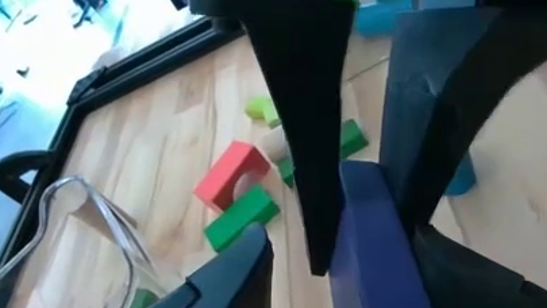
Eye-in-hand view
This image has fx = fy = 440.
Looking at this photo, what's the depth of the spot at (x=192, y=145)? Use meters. 0.481 m
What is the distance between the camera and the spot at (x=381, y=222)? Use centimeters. 10.2 cm
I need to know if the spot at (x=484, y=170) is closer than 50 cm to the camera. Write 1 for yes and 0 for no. 1
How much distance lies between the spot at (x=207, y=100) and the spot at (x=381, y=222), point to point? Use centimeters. 44.6 cm
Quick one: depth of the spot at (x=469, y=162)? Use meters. 0.274 m
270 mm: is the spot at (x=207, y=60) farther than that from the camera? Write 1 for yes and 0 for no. 1
